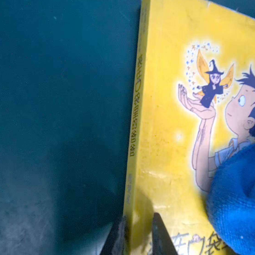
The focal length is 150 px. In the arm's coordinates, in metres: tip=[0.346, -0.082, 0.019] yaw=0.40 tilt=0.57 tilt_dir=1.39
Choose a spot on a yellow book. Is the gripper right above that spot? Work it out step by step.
Yellow book: pixel (171, 122)
Where the gripper would land: (140, 208)
Gap right in the picture: about 0.018 m
Gap up in the picture: about 0.050 m
Picture right, in the arm's axes = (cos(yaw), sin(yaw)) = (cos(0.40), sin(0.40)) = (0.921, 0.389)
Picture up, in the arm's axes = (-sin(yaw), cos(yaw)) = (-0.389, 0.921)
Move = gap right * picture right + gap up * picture up = 0.018 * (0.921, 0.389) + 0.050 * (-0.389, 0.921) = (-0.003, 0.053) m
Goal = tip + move = (0.346, -0.082) + (-0.003, 0.053) = (0.343, -0.029) m
Length of the move = sqrt((-0.003)^2 + 0.053^2) = 0.053 m
Lined up (within 0.02 m)? 0.053 >= 0.02, so no
